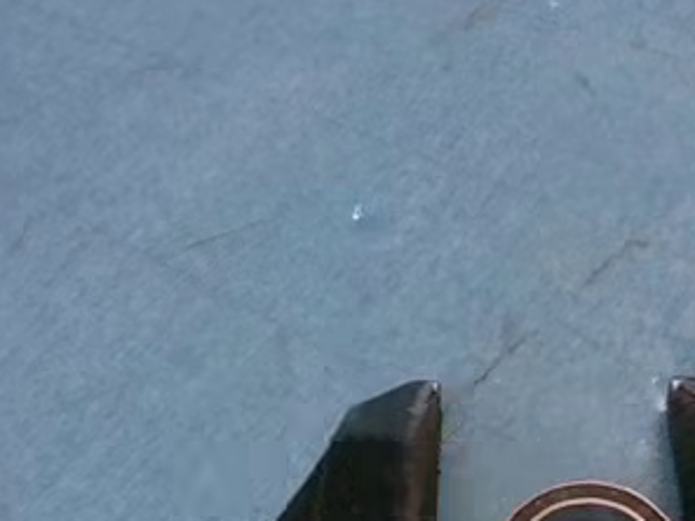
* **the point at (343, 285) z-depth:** 13 cm.
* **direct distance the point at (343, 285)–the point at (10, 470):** 5 cm.
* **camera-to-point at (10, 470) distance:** 12 cm.
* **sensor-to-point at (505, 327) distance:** 12 cm.
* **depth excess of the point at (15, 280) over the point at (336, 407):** 3 cm.
